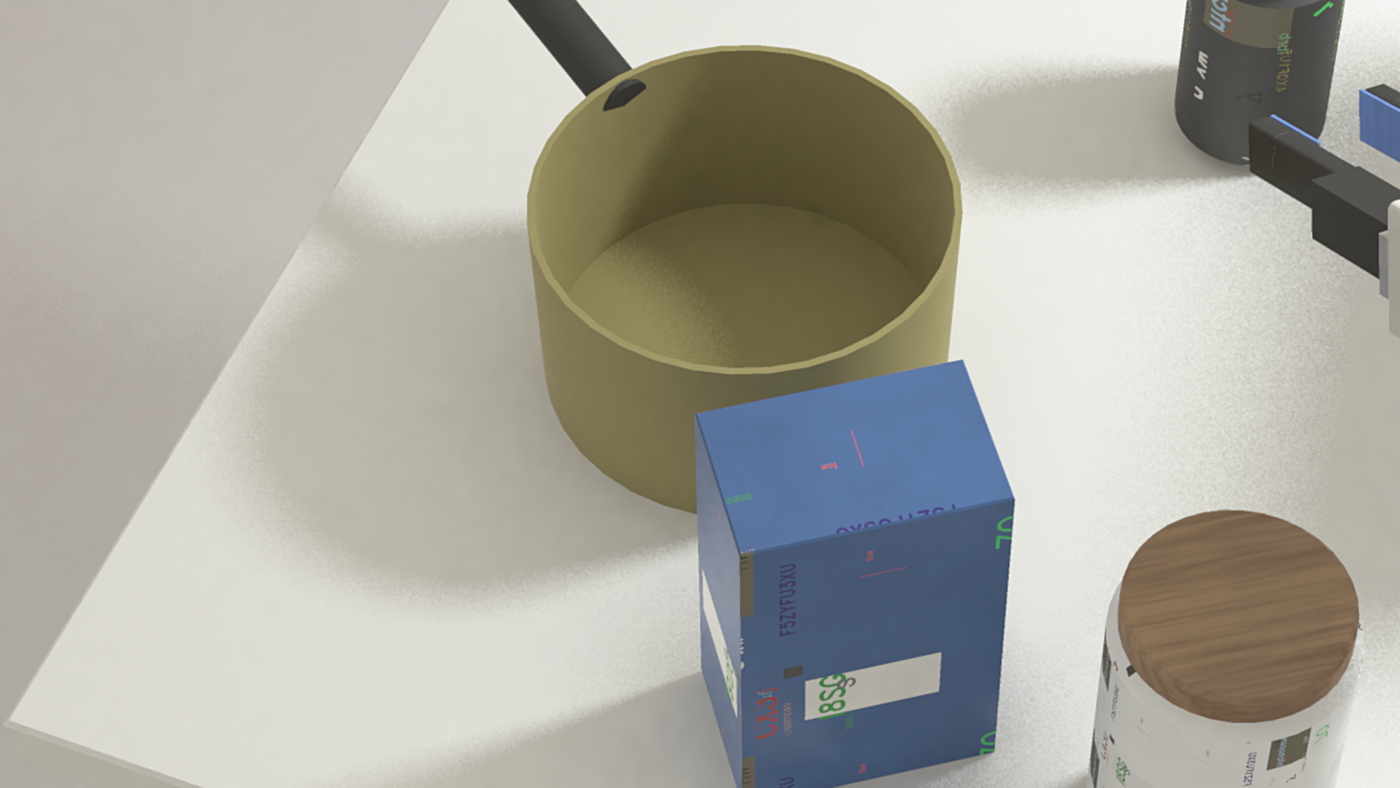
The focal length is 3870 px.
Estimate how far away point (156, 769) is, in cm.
146.1
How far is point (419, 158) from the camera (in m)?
1.65
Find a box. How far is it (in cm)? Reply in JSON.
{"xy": [853, 578], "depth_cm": 134.7}
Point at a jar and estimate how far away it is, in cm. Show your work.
Pixel: (1227, 659)
Opposite edges: (1104, 641), (1359, 671)
Size in the image = √((1359 − 1104)² + (671 − 641)²) = 257 px
Actual size ≈ 8.7 cm
Depth = focal length × actual size / size in the image = 3870 × 8.7 / 257 = 131.0 cm
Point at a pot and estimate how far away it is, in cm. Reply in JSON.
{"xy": [727, 240], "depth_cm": 161.4}
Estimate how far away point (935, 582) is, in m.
1.36
